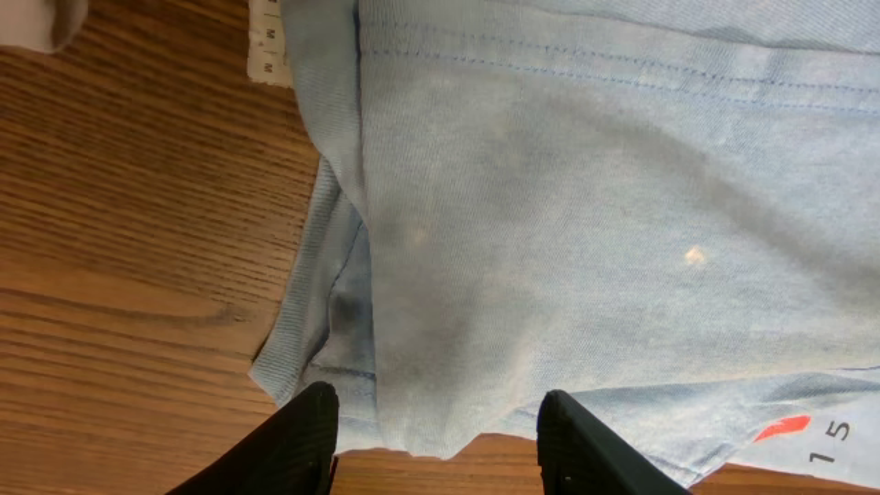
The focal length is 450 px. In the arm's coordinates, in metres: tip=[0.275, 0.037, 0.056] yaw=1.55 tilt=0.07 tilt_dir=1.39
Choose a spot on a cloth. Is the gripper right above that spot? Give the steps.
Cloth: pixel (575, 238)
Going straight down, the gripper lands at: (427, 270)
Gap right in the image: about 0.050 m
Gap up in the image: about 0.009 m
Image right, in the arm's axes = (cos(yaw), sin(yaw)) = (cos(1.55), sin(1.55)) = (0.021, 1.000)
Image up, in the arm's axes = (-sin(yaw), cos(yaw)) = (-1.000, 0.021)
Move = gap right * image right + gap up * image up = 0.050 * (0.021, 1.000) + 0.009 * (-1.000, 0.021) = (-0.008, 0.050) m
Target = tip + move = (0.275, 0.037) + (-0.008, 0.050) = (0.267, 0.087) m
Length of the move = sqrt((-0.008)^2 + 0.050^2) = 0.051 m
Lined up (within 0.02 m)? 0.051 >= 0.02, so no
